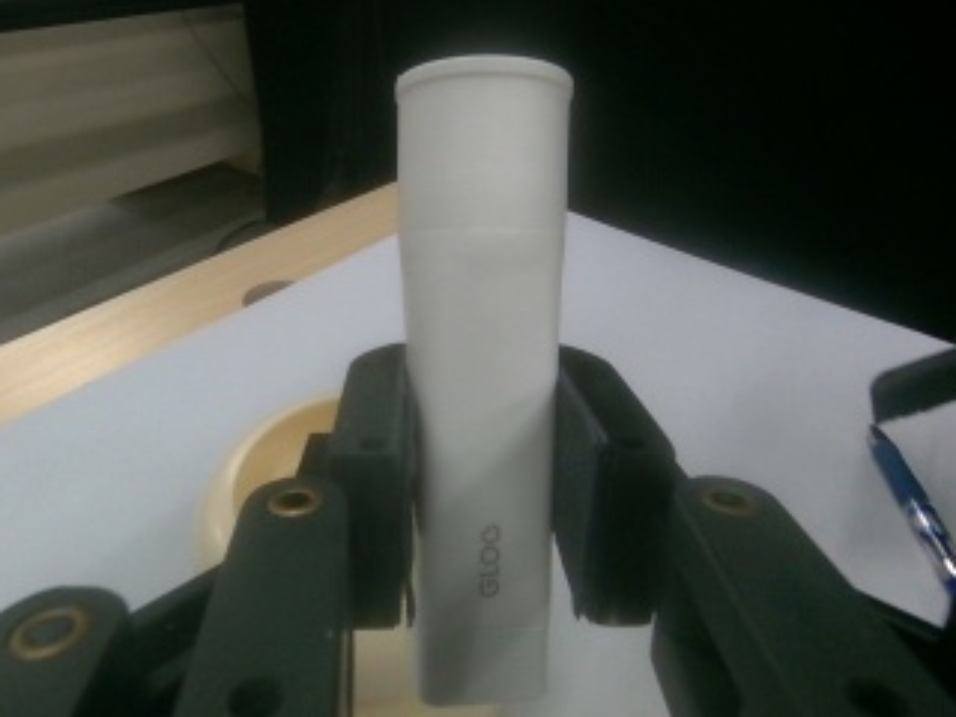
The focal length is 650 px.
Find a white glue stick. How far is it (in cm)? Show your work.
Location: (482, 404)
Edges: (410, 380), (554, 380)
Size in pixels = 554 − 410 = 144 px
True size ≈ 2.0 cm
Depth = focal length × true size / size in pixels = 650 × 2.0 / 144 = 9.0 cm
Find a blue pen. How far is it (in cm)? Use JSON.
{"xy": [918, 515], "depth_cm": 30.9}
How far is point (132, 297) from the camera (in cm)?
47.1
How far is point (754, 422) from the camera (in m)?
0.362
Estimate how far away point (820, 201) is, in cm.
62.9
